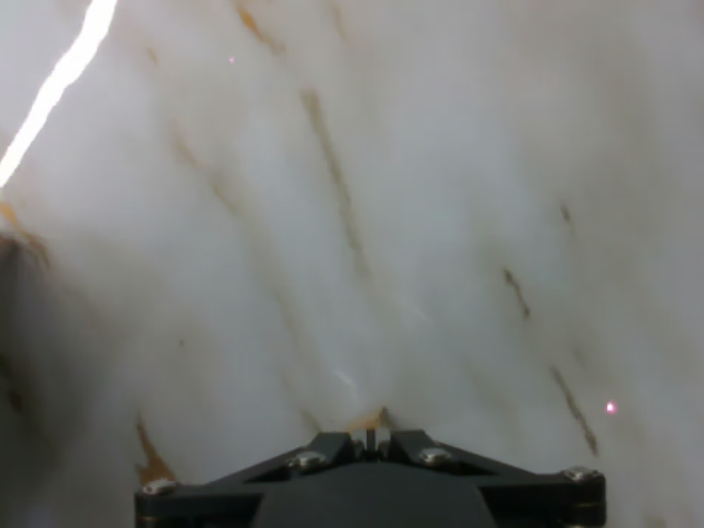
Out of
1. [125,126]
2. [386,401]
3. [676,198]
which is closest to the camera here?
[676,198]

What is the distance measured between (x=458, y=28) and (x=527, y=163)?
63 mm

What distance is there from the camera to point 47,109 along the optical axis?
315mm

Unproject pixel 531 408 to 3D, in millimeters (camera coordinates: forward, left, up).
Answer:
(272, -74, -60)

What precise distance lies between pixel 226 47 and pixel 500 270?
6.08 inches

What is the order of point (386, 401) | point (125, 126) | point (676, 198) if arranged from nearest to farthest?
point (676, 198), point (386, 401), point (125, 126)

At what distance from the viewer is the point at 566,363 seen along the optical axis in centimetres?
26.8

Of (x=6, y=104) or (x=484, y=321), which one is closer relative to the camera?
(x=484, y=321)

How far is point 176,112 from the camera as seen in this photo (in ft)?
0.99

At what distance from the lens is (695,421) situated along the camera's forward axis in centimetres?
25.8

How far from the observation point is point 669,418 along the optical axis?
10.25 inches

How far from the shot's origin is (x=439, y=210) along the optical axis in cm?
27.8

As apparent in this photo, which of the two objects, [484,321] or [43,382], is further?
[43,382]

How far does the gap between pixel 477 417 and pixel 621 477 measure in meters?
0.06

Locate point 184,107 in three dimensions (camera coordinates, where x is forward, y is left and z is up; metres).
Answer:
(0.301, 0.075, 0.070)

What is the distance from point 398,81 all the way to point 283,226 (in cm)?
8.0

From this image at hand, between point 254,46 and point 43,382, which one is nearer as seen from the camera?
point 254,46

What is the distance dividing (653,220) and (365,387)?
0.14 meters

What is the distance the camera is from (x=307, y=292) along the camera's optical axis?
29.1 cm

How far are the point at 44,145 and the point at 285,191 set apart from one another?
11.8cm

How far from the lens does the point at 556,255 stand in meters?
0.27

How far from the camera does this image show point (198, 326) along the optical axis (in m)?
0.30

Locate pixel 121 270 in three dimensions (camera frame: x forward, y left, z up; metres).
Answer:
(0.310, 0.106, -0.003)
